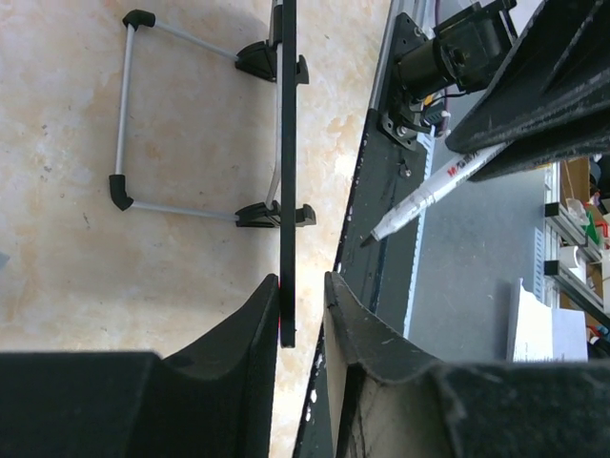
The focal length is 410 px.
Say how much deeper pixel (x=508, y=228) sits than pixel (x=58, y=139). (in millimeters) 431
Pixel (x=459, y=140) or pixel (x=161, y=105), which one's closer? pixel (x=459, y=140)
Pixel (x=531, y=206) or pixel (x=80, y=236), farther from camera? pixel (x=531, y=206)
At what distance from the camera does pixel (x=336, y=45) appear? (in millimeters) 481
How far off is pixel (x=459, y=140) from pixel (x=508, y=228)? (in millimeters) 608
